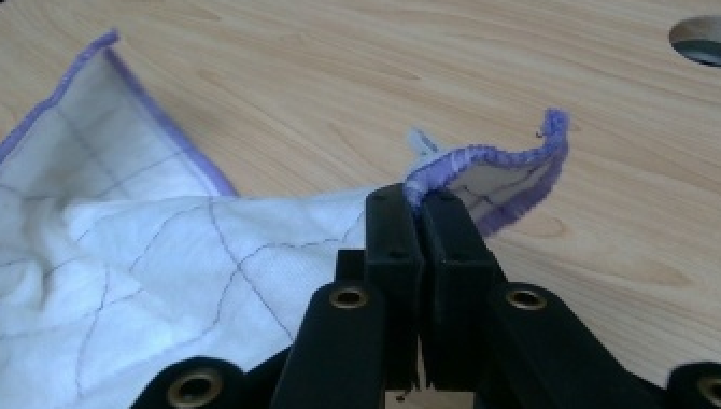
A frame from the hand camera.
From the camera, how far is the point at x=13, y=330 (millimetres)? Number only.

206

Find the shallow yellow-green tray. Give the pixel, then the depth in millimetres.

not in the image

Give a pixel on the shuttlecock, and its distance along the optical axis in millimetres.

not in view

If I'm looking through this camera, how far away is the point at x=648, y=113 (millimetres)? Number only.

245

